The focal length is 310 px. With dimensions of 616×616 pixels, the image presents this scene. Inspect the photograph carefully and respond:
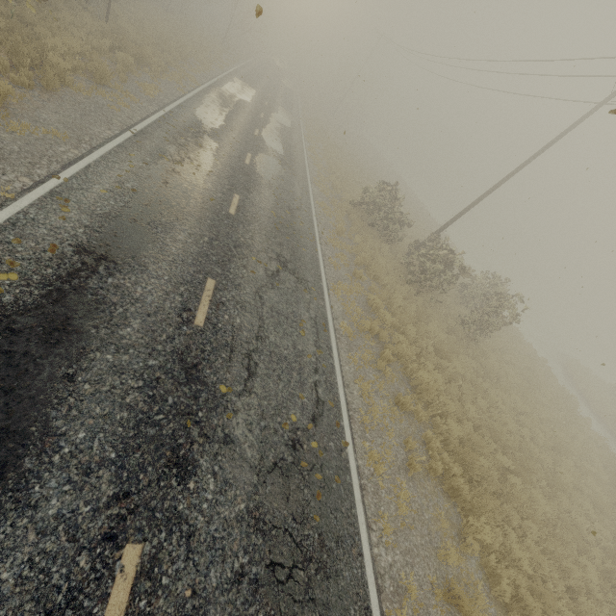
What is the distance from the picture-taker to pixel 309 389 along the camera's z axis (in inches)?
265

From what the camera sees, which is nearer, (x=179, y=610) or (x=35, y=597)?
(x=35, y=597)

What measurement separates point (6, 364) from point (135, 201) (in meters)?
4.89

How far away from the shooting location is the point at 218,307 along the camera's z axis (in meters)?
6.68

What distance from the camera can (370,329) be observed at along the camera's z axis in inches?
409

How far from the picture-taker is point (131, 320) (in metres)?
5.29

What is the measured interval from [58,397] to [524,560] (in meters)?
9.66

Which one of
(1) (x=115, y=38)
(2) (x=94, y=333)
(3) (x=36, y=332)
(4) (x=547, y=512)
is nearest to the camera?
(3) (x=36, y=332)

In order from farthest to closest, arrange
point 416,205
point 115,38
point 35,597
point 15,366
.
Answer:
1. point 416,205
2. point 115,38
3. point 15,366
4. point 35,597

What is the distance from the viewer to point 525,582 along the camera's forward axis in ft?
21.8

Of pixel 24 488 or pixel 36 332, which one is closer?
pixel 24 488

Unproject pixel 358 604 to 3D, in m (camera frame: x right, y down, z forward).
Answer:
(0.74, 4.33, 4.50)

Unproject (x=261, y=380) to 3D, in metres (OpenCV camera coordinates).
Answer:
(-0.92, 1.43, 6.07)

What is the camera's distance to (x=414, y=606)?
5.09 m

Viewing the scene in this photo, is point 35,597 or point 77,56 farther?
point 77,56

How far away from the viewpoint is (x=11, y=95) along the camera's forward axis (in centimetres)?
782

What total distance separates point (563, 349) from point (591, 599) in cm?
3254

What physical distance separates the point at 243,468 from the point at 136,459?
4.98 feet

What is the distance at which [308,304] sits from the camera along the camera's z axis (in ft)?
29.5

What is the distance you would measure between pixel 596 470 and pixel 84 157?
21.8m
